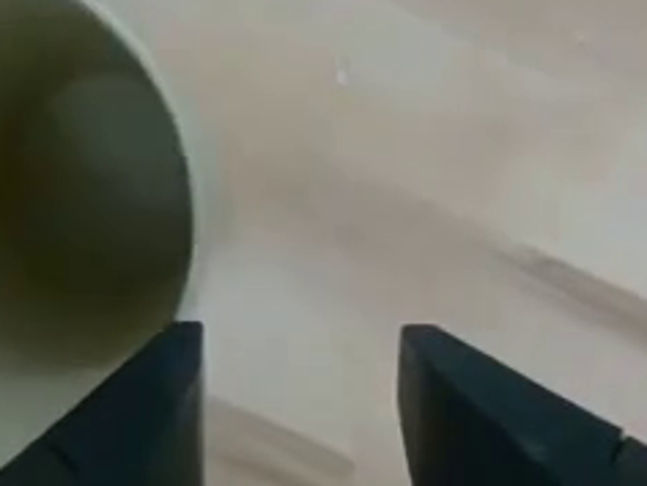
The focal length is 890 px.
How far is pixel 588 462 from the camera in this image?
0.075 meters

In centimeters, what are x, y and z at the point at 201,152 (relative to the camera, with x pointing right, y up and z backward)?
(-3.3, 2.4, -23.9)

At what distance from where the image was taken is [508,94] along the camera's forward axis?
24.7cm

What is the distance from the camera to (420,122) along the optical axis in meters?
0.247

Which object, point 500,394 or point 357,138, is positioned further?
point 357,138

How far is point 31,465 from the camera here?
0.069 m

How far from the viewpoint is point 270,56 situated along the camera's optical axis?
0.244 meters

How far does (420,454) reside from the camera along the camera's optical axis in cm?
10.3

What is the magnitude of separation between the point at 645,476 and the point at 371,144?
18.0 centimetres

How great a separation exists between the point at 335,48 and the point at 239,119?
32mm

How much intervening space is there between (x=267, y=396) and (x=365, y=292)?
40 millimetres

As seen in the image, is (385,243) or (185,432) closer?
(185,432)

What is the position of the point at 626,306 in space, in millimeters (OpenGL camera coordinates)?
(82, -17, -254)

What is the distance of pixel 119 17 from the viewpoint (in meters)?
0.241

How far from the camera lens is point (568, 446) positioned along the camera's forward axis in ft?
0.256

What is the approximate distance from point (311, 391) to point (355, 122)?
0.076 metres

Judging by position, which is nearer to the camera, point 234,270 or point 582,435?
point 582,435

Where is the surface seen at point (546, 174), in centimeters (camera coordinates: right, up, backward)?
(6.0, 1.9, -25.0)

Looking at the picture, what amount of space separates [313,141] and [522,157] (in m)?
0.057

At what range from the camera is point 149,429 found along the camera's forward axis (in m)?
0.076

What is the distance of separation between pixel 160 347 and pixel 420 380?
0.096 feet
